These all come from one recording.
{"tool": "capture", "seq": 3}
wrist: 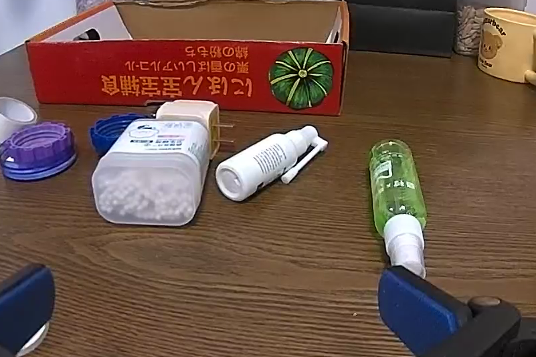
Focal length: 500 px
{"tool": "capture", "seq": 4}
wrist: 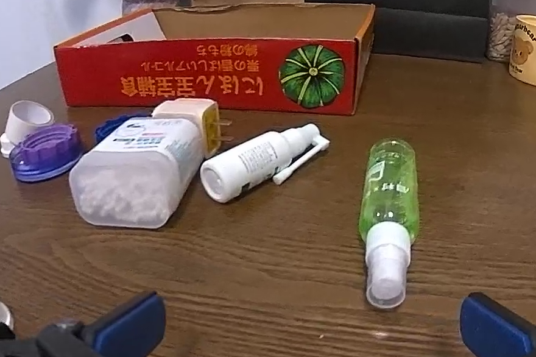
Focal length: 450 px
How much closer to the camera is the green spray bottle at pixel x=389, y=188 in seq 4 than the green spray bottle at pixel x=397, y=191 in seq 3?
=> 3.8 centimeters
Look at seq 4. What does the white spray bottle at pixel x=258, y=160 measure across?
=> 3.0 centimeters
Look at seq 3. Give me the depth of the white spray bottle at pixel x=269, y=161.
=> 33.6 centimeters
